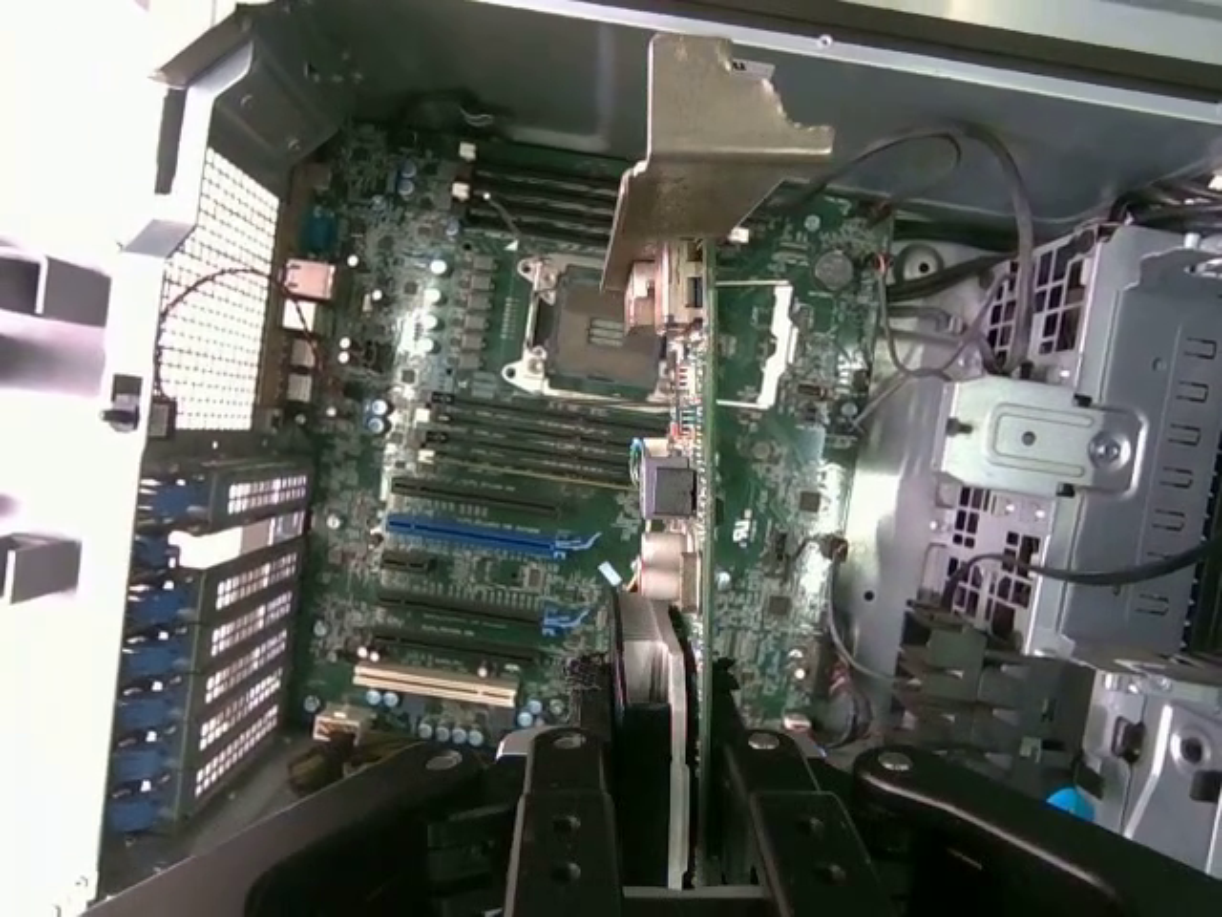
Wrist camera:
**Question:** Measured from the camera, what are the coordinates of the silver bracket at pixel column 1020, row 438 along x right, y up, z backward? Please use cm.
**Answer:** (17.9, 1.3, -32.6)

